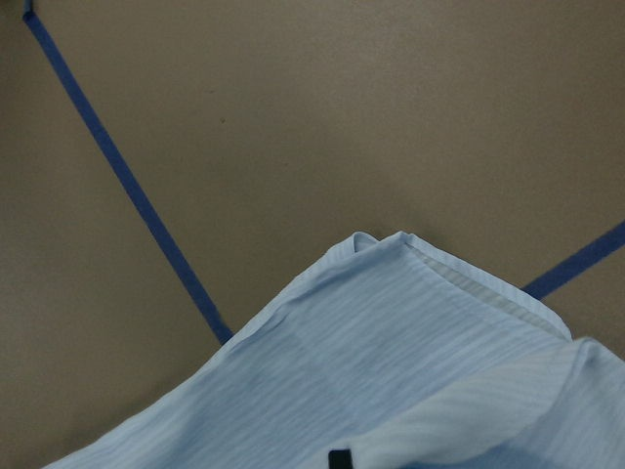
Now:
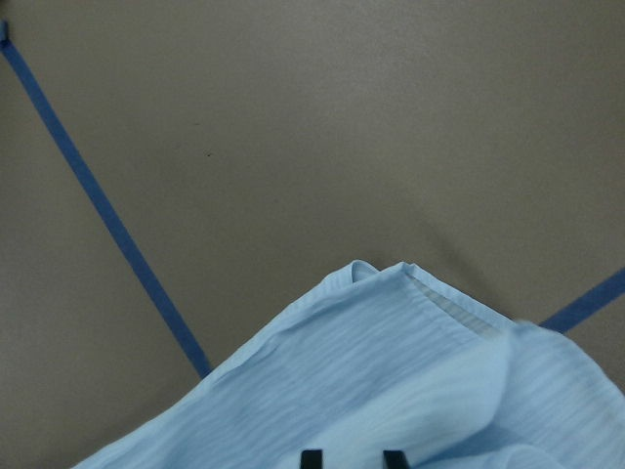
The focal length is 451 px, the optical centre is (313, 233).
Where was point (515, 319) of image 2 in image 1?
[509, 281]
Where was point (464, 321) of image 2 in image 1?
[462, 286]
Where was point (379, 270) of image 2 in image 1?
[378, 240]
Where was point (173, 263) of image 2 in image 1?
[186, 230]
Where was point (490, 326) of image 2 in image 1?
[487, 289]
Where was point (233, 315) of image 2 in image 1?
[243, 279]
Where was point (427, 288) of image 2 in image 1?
[425, 256]
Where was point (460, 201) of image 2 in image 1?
[460, 172]
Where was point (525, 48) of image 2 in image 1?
[525, 26]
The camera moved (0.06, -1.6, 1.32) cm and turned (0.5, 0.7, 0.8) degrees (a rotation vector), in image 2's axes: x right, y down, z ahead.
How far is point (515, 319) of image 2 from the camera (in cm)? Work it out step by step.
Same point in image 1: (509, 281)
Lens distortion: small
With the camera's turn undone = (509, 281) rotated by (-0.5, -0.7, -0.8) degrees = (503, 282)
Disparity in y = 282 - 319 = -37 px
Pixels from centre = 282 - 233 = 49 px
Depth = (focal length × move down - pixels from centre × move ahead) / disparity = (451 × (-1.6) - 49 × 1.32) / (-37) = (-721.6 - 64.68) / (-37) = -786.28 / (-37) = 21.3 cm
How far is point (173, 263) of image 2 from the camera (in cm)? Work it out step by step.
Same point in image 1: (186, 230)
Lens distortion: small
With the camera's turn undone = (186, 230) rotated by (-0.5, -0.7, -0.8) degrees = (180, 236)
Disparity in y = 236 - 263 = -27 px
Pixels from centre = 236 - 233 = 3 px
Depth = (focal length × move down - pixels from centre × move ahead) / disparity = (451 × (-1.6) - 3 × 1.32) / (-27) = (-721.6 - 3.96) / (-27) = -725.56 / (-27) = 26.9 cm
